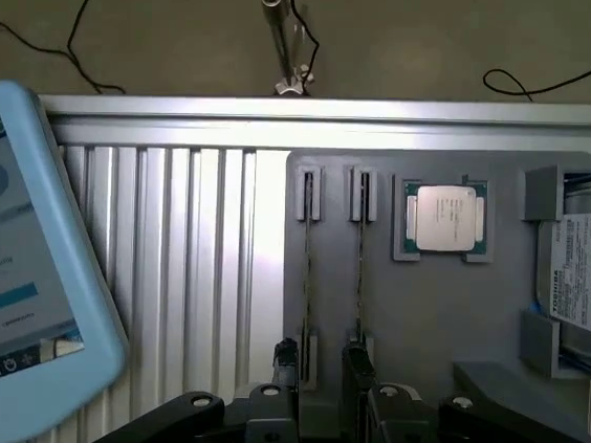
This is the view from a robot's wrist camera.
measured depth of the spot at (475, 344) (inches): 10.9
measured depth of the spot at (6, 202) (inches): 10.3
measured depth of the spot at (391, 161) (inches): 11.2
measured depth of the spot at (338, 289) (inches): 11.1
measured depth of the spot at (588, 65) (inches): 43.9
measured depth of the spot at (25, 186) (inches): 10.2
